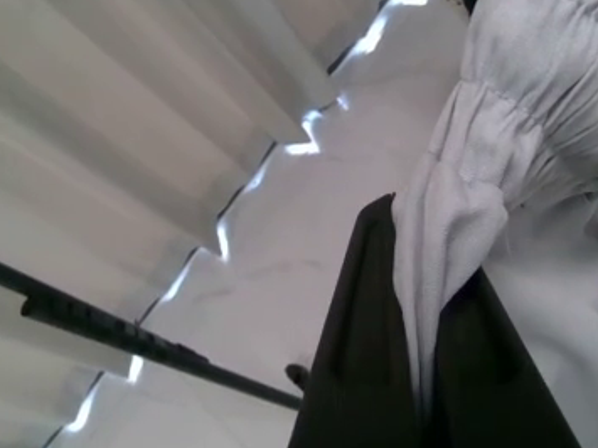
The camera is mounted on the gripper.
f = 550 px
How far into the scene is pixel (41, 149), counting from the camera, in cm? Return JSON.

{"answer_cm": 123}

Tell me the distance between the camera and pixel (354, 93). In cm, please. Return JSON.

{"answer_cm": 162}

Let me know the depth of pixel (287, 288). In cm, please. Return JSON.

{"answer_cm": 140}

Give me the range from the camera to pixel (278, 292). In cm, please. Return JSON.

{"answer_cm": 142}

What's the depth of pixel (282, 255) in this frame, in cm? Return JSON.

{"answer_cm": 147}

